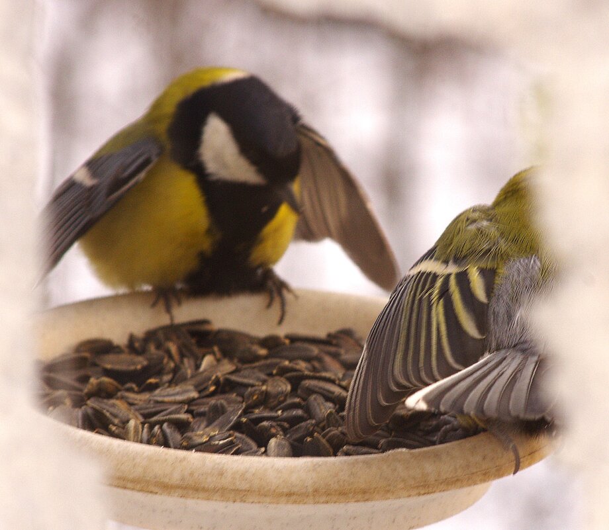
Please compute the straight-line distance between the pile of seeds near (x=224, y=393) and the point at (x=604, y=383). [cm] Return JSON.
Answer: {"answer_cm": 12.6}
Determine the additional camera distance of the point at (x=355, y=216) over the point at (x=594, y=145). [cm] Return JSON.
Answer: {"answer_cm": 18.6}
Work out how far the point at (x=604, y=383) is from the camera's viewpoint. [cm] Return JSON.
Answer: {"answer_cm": 15.6}
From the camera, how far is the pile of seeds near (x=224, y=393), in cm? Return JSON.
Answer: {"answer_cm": 26.7}
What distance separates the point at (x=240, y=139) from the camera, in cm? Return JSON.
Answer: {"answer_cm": 30.7}
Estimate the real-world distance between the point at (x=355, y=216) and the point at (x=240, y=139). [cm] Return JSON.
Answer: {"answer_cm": 5.0}
